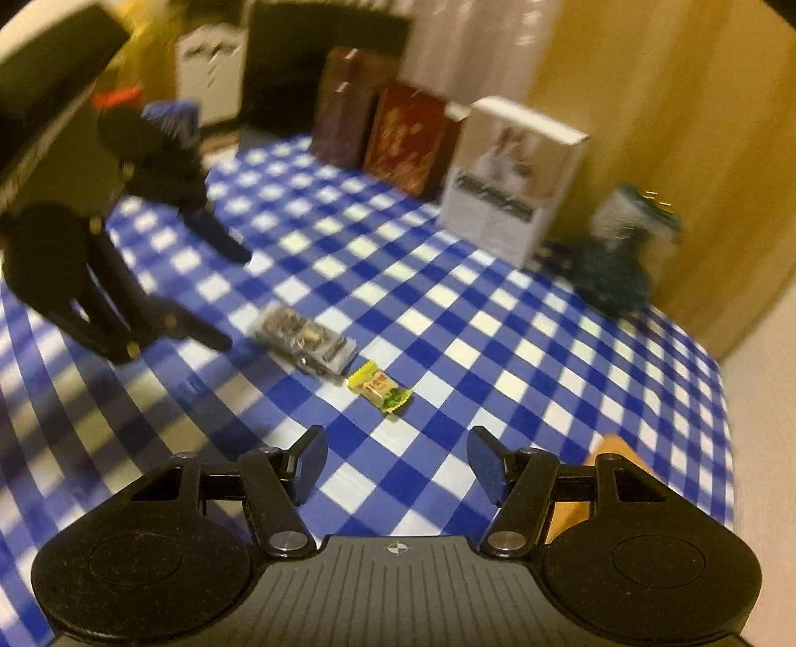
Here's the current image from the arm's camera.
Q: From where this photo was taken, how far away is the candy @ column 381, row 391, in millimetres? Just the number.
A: 277
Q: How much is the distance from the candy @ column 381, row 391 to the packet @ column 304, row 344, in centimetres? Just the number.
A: 7.0
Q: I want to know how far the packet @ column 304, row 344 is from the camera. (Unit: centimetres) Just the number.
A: 28.2
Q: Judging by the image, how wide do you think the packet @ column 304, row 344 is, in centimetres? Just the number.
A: 3.8
